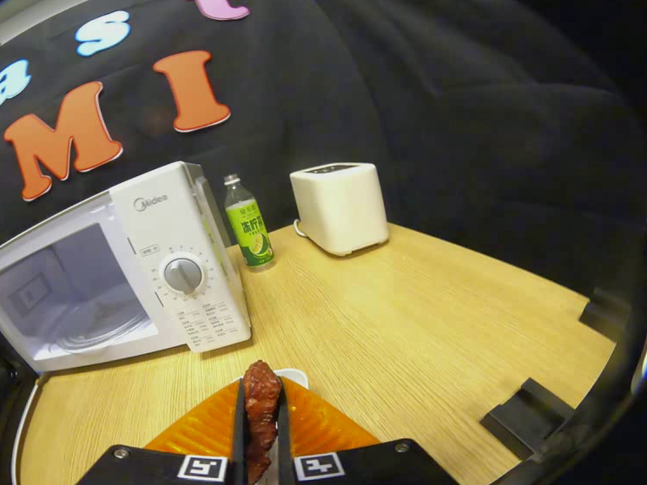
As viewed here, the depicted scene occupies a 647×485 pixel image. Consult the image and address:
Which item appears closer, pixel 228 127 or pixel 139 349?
pixel 139 349

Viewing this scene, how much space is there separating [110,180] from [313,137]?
1.982 feet

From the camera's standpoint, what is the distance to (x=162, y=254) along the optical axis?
0.245 m

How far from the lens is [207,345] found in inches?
11.67

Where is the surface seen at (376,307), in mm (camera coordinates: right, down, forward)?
(74, 97, 360)

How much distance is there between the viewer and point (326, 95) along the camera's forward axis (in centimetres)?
74.8

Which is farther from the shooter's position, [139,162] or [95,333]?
[139,162]

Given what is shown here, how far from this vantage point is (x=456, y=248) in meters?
0.471

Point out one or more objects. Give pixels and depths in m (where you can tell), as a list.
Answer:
- table [437, 321]: 0.306 m
- microwave [107, 273]: 0.448 m
- small white dish [294, 376]

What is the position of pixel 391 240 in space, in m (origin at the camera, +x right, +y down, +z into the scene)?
(0.142, -0.005, 0.565)

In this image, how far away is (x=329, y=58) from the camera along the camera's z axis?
0.711 metres

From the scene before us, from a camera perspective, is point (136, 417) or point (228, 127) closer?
point (136, 417)

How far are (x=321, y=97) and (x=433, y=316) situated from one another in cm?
74.9

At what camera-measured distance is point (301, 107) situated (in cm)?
73.4

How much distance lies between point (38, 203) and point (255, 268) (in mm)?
704

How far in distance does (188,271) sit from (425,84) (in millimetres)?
841

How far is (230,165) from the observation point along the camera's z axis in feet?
2.332

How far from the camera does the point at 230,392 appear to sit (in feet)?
0.348
